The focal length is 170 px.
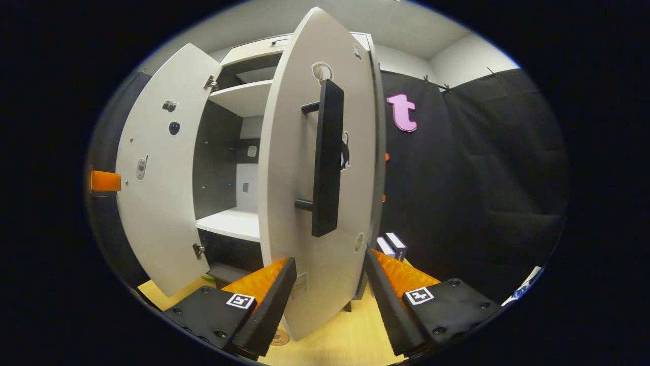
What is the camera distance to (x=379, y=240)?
60.2 centimetres

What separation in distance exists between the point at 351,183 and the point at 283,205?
141 millimetres

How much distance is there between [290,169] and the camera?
15.3 cm

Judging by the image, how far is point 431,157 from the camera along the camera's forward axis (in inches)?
32.34

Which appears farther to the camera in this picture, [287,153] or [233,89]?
[233,89]

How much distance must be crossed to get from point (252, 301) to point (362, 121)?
1.068 feet

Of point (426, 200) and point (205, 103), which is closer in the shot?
point (205, 103)

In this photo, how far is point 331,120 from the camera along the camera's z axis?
0.15 metres

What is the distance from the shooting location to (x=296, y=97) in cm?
14.8

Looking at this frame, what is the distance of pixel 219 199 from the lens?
1.703 ft

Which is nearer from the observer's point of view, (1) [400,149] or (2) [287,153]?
(2) [287,153]

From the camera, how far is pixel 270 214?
136 millimetres

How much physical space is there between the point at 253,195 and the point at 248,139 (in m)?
0.28

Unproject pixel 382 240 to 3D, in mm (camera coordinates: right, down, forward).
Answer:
(229, 244, 591)

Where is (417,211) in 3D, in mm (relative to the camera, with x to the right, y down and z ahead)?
(544, 166, 845)

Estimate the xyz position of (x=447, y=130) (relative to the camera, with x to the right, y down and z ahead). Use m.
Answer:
(0.824, -0.429, 0.802)

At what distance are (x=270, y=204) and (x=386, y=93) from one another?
1039mm

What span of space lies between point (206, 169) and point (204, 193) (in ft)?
0.30

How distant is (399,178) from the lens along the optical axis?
83.6cm

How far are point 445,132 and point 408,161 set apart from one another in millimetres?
416

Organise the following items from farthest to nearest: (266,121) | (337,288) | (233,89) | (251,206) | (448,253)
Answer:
1. (448,253)
2. (251,206)
3. (233,89)
4. (337,288)
5. (266,121)

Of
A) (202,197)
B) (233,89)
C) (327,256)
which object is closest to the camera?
(327,256)

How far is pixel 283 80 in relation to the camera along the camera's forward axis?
5.05 inches
